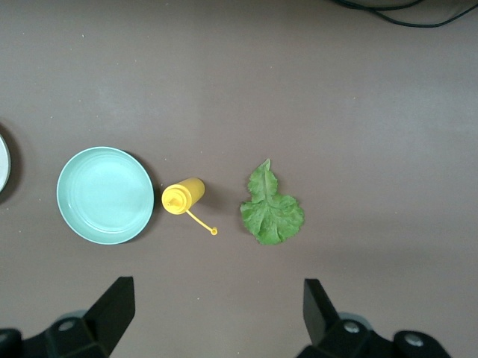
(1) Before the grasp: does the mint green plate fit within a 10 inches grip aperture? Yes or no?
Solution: Yes.
